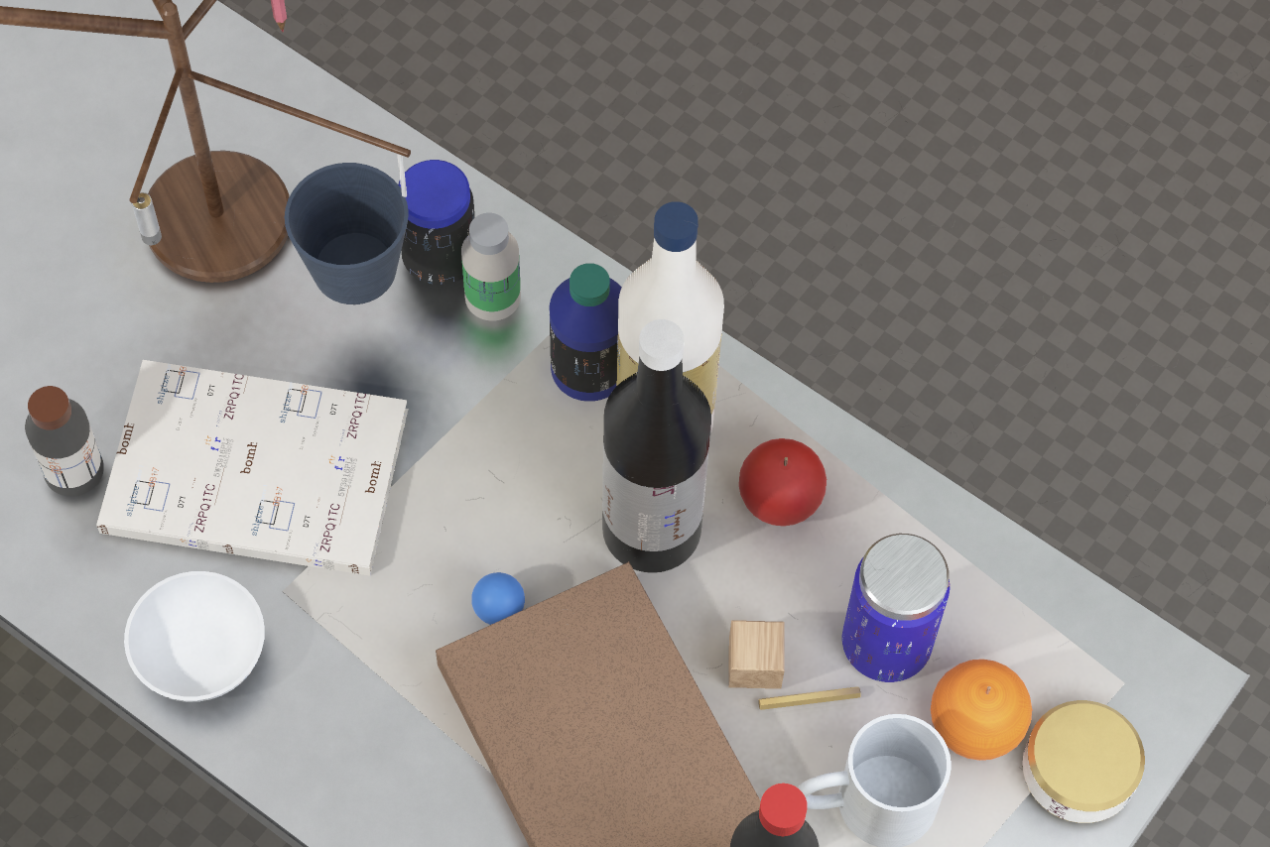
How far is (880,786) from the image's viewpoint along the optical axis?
6.440 feet

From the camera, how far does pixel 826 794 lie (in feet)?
6.37

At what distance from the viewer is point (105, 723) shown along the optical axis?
9.108 ft

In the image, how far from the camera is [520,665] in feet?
6.46

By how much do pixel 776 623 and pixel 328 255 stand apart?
442 millimetres

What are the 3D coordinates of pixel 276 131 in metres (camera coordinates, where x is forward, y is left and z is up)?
(2.216, 0.296, 0.241)

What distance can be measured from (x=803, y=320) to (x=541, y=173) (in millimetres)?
352

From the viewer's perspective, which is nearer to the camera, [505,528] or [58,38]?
[505,528]

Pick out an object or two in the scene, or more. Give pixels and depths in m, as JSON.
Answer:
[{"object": "cup", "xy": [348, 230], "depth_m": 2.060}]

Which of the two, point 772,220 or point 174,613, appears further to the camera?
point 772,220

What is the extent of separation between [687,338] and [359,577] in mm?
327

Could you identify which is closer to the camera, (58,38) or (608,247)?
(58,38)

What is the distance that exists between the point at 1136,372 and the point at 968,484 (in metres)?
0.24

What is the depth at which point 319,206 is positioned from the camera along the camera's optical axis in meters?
2.03

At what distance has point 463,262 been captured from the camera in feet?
6.83

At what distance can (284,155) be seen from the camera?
220.6 cm

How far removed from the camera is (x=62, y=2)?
2271 mm

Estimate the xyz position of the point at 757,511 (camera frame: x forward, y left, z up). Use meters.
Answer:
(2.027, -0.092, -0.066)
